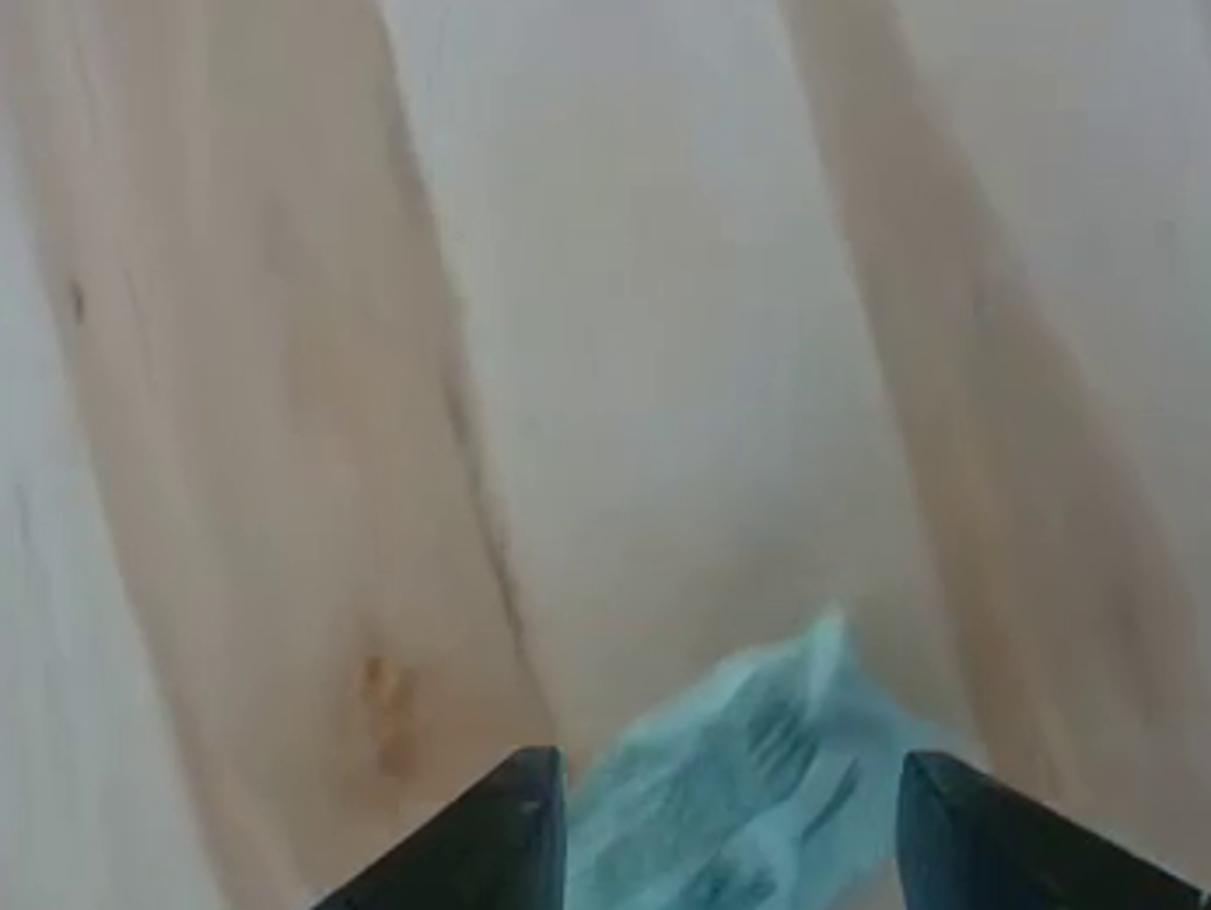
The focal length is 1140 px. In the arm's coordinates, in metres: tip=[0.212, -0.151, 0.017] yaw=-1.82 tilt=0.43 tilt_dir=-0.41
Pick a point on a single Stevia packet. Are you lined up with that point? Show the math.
Single Stevia packet: pixel (712, 855)
Going straight down, the gripper lands at: (724, 791)
Gap right in the image ~ -0.001 m
Gap up in the image ~ -0.007 m
Image right, in the arm's axes = (cos(yaw), sin(yaw)) = (cos(-1.82), sin(-1.82)) = (-0.247, -0.969)
Image up, in the arm's axes = (-sin(yaw), cos(yaw)) = (0.969, -0.247)
Move = gap right * image right + gap up * image up = -0.001 * (-0.247, -0.969) + (-0.007) * (0.969, -0.247) = (-0.007, 0.003) m
New position = tip + move = (0.212, -0.151) + (-0.007, 0.003) = (0.205, -0.148) m
Length of the move = sqrt((-0.007)**2 + 0.003**2) = 0.008 m
Lined up (within 0.02 m)? 0.008 < 0.02, so yes
